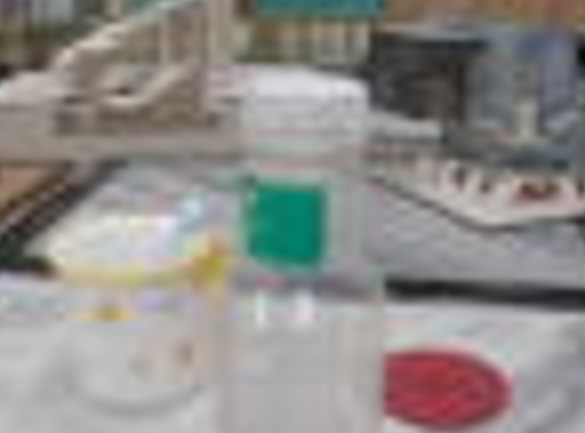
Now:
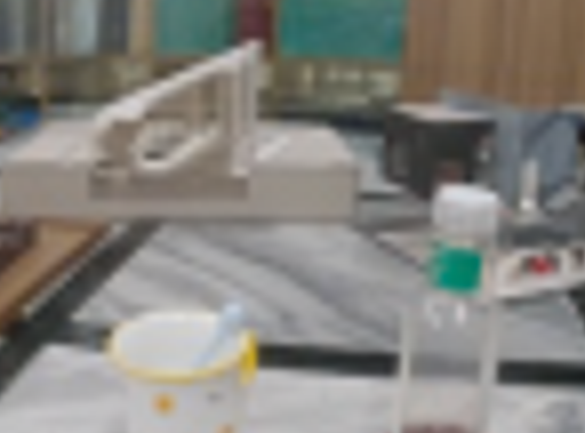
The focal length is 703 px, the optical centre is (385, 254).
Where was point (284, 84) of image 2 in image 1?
[266, 44]
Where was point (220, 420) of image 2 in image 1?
[176, 336]
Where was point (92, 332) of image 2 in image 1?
[46, 263]
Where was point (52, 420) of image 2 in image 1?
out of view
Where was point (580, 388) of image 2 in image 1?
out of view
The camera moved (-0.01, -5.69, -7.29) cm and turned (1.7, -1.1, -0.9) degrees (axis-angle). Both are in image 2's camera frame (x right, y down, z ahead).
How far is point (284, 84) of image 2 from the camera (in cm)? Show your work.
Match in image 1: (266, 44)
Lens distortion: too large to triangulate
Depth ≈ 241.3 cm
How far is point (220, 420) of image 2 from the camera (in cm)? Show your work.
Match in image 1: (176, 336)
Lens distortion: too large to triangulate
Depth ≈ 45.7 cm
